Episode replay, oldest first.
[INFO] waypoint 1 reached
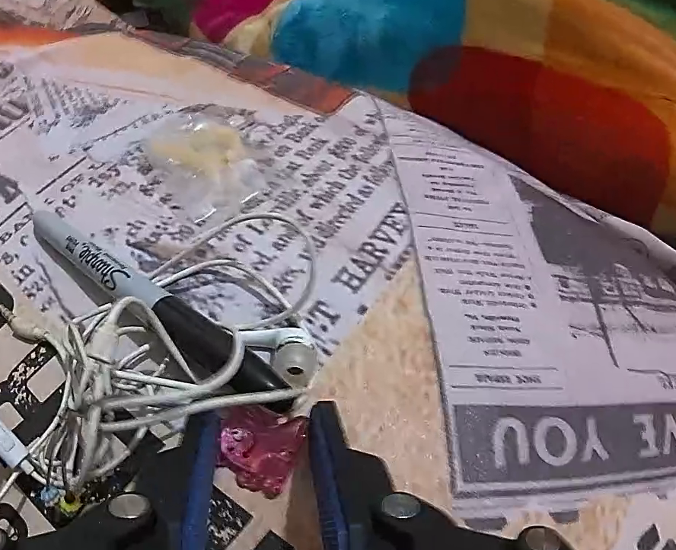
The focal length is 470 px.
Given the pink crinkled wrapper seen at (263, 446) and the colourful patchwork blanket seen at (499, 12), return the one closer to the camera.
the pink crinkled wrapper

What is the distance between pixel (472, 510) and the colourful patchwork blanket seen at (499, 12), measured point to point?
0.275 m

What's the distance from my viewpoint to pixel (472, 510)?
0.114 m

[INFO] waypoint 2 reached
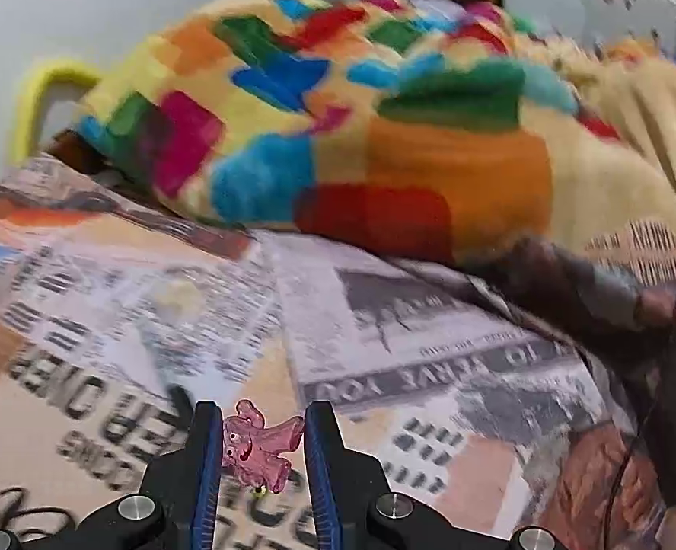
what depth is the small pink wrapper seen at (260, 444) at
0.123 m

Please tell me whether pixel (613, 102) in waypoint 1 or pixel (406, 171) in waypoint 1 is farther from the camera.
pixel (613, 102) in waypoint 1

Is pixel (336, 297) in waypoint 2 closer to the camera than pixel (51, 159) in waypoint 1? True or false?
false

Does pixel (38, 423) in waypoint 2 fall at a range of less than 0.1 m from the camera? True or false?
false

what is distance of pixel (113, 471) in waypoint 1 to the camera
0.111 m

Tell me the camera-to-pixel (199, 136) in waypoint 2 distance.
0.636 m

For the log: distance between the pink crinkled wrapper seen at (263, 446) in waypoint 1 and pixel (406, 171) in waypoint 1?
0.128 m

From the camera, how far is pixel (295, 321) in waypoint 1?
0.146 m

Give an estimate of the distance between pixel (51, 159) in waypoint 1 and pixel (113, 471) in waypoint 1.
0.169 m

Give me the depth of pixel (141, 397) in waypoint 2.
0.321 m

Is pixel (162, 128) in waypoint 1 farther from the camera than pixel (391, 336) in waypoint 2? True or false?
false

